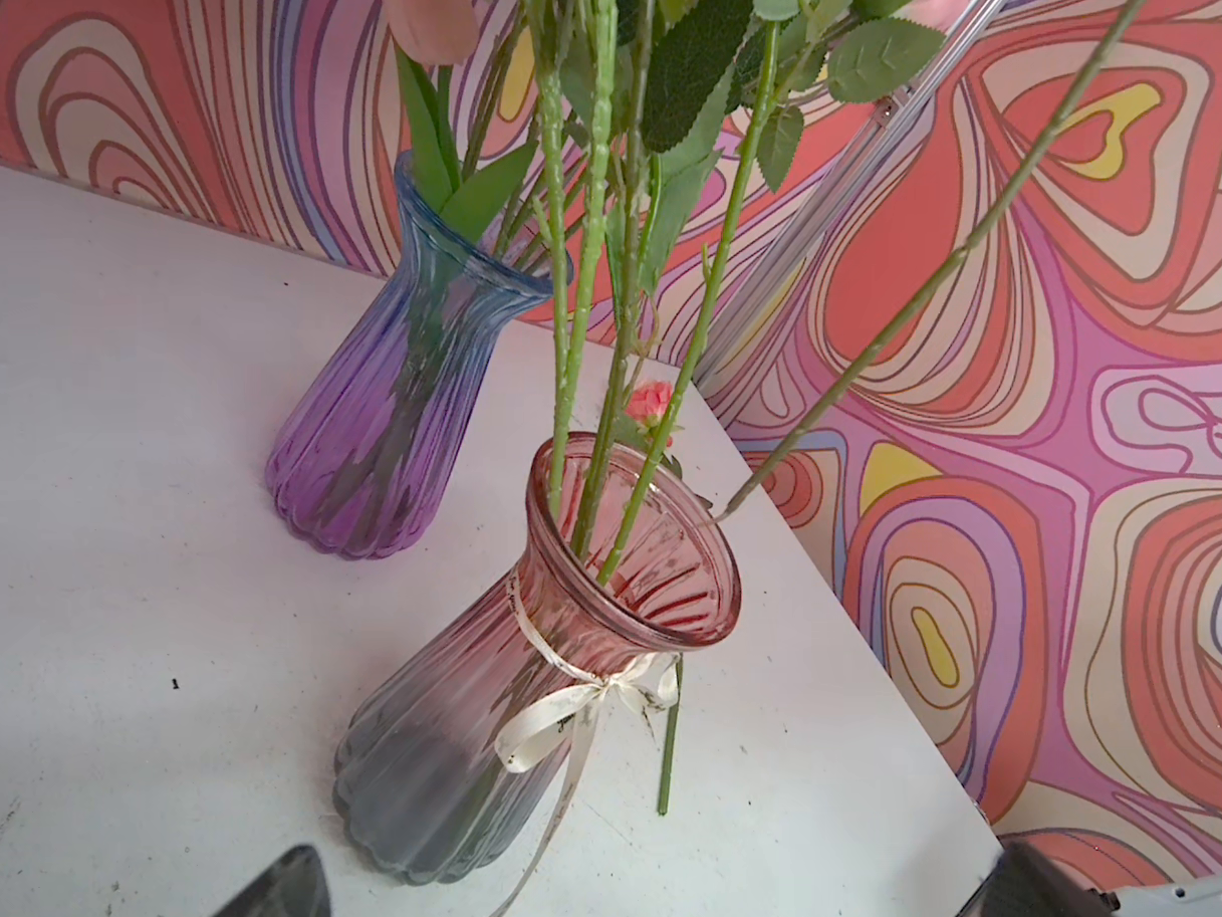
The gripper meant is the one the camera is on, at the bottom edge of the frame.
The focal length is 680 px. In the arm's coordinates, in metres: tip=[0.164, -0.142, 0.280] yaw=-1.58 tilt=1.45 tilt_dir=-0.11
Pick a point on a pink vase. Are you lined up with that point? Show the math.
Pink vase: at (433, 805)
Going straight down, the gripper lands: below the picture
Error right in the picture: about 0.032 m
Error up in the picture: about 0.125 m
Picture right, in the arm's axes = (cos(yaw), sin(yaw)) = (cos(-1.58), sin(-1.58)) = (-0.009, -1.000)
Picture up, in the arm's axes = (-sin(yaw), cos(yaw)) = (1.000, -0.009)
Move = error right * picture right + error up * picture up = 0.032 * (-0.009, -1.000) + 0.125 * (1.000, -0.009) = (0.125, -0.033) m
Target = tip + move = (0.164, -0.142) + (0.125, -0.033) = (0.289, -0.175) m
Distance to move = sqrt(0.125^2 + (-0.033)^2) = 0.129 m
Lined up (within 0.02 m)? 0.129 >= 0.02, so no
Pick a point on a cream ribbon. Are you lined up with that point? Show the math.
Cream ribbon: at (641, 692)
Going straight down, the gripper lands: below the picture
Error right in the picture: about 0.078 m
Error up in the picture: about 0.145 m
Picture right, in the arm's axes = (cos(yaw), sin(yaw)) = (cos(-1.58), sin(-1.58)) = (-0.009, -1.000)
Picture up, in the arm's axes = (-sin(yaw), cos(yaw)) = (1.000, -0.009)
Move = error right * picture right + error up * picture up = 0.078 * (-0.009, -1.000) + 0.145 * (1.000, -0.009) = (0.144, -0.079) m
Target = tip + move = (0.164, -0.142) + (0.144, -0.079) = (0.308, -0.221) m
Distance to move = sqrt(0.144^2 + (-0.079)^2) = 0.164 m
Lined up (within 0.02 m)? 0.164 >= 0.02, so no
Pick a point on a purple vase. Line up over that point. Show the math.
Purple vase: at (373, 432)
Going straight down, the gripper lands: below the picture
Error right in the picture: about -0.067 m
Error up in the picture: about 0.293 m
Picture right, in the arm's axes = (cos(yaw), sin(yaw)) = (cos(-1.58), sin(-1.58)) = (-0.009, -1.000)
Picture up, in the arm's axes = (-sin(yaw), cos(yaw)) = (1.000, -0.009)
Move = error right * picture right + error up * picture up = -0.067 * (-0.009, -1.000) + 0.293 * (1.000, -0.009) = (0.294, 0.064) m
Target = tip + move = (0.164, -0.142) + (0.294, 0.064) = (0.458, -0.078) m
Distance to move = sqrt(0.294^2 + 0.064^2) = 0.301 m
Lined up to begin with (within 0.02 m)? 0.301 >= 0.02, so no
